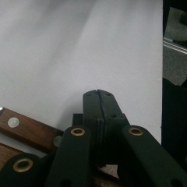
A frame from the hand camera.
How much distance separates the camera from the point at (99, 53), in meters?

approximately 0.141m

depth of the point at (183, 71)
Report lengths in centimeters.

approximately 100.3cm

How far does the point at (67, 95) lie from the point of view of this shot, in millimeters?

approximately 116mm

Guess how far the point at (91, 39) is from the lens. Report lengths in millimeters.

approximately 147mm

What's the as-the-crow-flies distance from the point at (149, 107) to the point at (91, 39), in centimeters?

approximately 7.4cm

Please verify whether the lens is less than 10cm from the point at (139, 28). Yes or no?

no

